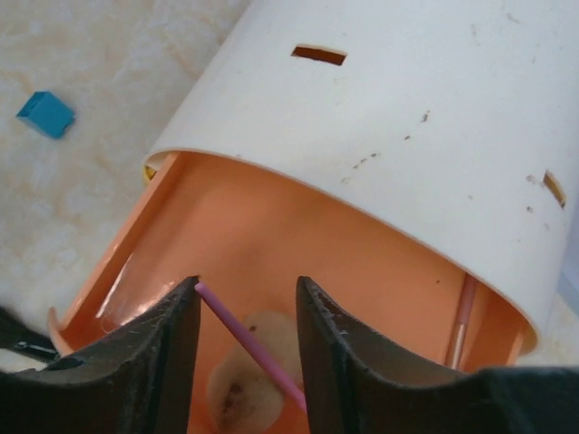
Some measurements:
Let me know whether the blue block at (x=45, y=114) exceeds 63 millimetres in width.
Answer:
No.
